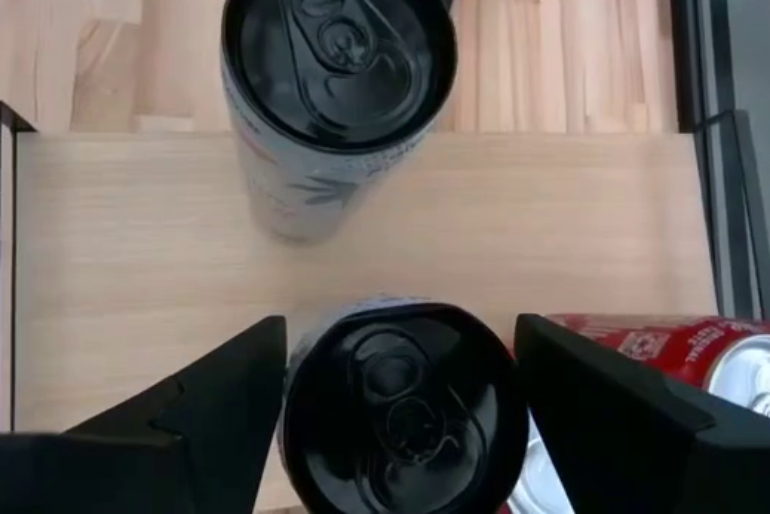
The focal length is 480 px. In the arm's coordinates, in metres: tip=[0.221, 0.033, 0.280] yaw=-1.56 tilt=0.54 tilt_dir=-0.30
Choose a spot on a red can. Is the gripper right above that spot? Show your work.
Red can: pixel (766, 364)
Spot straight below the gripper: (407, 332)
Gap right in the picture ≈ 0.132 m
Gap up in the picture ≈ -0.011 m
Picture right, in the arm's axes = (cos(yaw), sin(yaw)) = (cos(-1.56), sin(-1.56)) = (0.011, -1.000)
Picture up, in the arm's axes = (-sin(yaw), cos(yaw)) = (1.000, 0.011)
Move = gap right × picture right + gap up × picture up = 0.132 × (0.011, -1.000) + (-0.011) × (1.000, 0.011) = (-0.010, -0.132) m
Goal = tip + move = (0.221, 0.033) + (-0.010, -0.132) = (0.211, -0.099) m
Length of the move = √((-0.010)² + (-0.132)²) = 0.132 m
Lined up (within 0.02 m)? 0.132 ≥ 0.02, so no
